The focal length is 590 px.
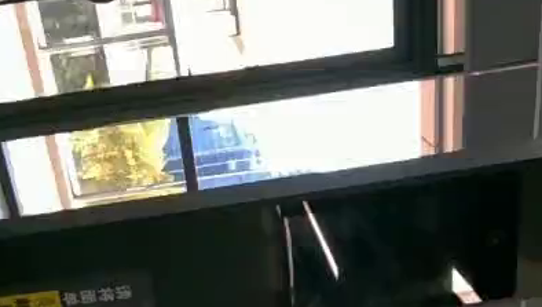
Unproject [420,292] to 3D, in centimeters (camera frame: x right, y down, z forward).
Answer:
(11.4, 10.8, 48.7)

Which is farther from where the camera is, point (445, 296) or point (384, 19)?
point (384, 19)

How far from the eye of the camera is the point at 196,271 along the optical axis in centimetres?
45.7

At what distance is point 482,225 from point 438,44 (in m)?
1.751

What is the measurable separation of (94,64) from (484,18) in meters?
1.311

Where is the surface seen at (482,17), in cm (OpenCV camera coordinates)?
(65.7, -43.3, 193.5)

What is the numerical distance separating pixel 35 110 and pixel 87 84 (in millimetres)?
217

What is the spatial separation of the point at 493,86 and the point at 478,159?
1687 mm

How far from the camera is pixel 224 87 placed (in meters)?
2.108

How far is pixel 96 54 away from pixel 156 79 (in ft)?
0.752

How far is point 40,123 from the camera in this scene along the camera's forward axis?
206.3cm

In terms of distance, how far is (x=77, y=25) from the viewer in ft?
6.501

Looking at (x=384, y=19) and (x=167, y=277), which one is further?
(x=384, y=19)

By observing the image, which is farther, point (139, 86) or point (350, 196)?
point (139, 86)

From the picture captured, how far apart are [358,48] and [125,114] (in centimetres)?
86.7

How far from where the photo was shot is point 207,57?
208.2cm

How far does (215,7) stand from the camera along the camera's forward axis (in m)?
2.027

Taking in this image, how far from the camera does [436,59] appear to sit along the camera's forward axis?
2131 mm

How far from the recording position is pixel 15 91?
6.682ft

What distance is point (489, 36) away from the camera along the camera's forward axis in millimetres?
1962

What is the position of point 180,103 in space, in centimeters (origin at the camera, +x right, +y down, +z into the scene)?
(-32.9, -18.0, 210.1)
